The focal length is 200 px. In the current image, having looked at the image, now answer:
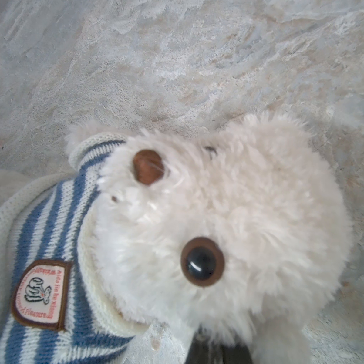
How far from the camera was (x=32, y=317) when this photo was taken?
0.12 m

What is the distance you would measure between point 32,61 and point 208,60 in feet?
1.00

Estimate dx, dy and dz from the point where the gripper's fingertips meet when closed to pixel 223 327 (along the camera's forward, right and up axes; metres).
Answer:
(-0.027, 0.000, 0.012)

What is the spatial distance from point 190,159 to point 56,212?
0.11 meters

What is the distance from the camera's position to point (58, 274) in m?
0.12

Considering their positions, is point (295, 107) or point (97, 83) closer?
point (295, 107)

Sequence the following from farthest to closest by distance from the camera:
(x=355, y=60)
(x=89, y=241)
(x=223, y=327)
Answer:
1. (x=355, y=60)
2. (x=89, y=241)
3. (x=223, y=327)

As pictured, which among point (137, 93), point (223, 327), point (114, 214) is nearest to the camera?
point (223, 327)

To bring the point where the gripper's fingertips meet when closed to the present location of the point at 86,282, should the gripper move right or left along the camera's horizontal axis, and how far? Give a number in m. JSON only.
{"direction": "left", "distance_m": 0.064}

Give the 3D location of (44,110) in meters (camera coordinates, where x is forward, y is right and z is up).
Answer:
(0.340, -0.195, 0.095)

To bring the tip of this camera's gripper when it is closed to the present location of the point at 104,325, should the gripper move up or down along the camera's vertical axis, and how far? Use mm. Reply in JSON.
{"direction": "down", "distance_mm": 19}

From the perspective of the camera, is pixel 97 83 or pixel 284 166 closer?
pixel 284 166

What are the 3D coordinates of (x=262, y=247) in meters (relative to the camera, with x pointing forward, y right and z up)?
(0.065, 0.027, -0.021)

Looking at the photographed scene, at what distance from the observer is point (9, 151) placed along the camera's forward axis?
34.8 centimetres

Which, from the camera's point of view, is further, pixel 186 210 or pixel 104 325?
pixel 104 325

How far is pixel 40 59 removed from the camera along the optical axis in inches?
14.82

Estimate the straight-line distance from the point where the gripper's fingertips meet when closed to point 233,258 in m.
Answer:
0.04

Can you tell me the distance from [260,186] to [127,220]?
0.05m

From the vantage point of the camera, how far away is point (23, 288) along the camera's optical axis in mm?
129

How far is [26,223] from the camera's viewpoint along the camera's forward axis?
6.17 inches

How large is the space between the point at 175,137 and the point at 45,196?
0.426 ft

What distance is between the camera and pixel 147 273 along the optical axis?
0.256ft

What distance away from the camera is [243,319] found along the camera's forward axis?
0.06 m

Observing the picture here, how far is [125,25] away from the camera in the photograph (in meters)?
0.32

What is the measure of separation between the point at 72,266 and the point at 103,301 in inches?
1.13

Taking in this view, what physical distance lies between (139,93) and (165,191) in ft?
0.74

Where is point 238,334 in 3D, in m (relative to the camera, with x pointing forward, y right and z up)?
(0.061, 0.018, -0.046)
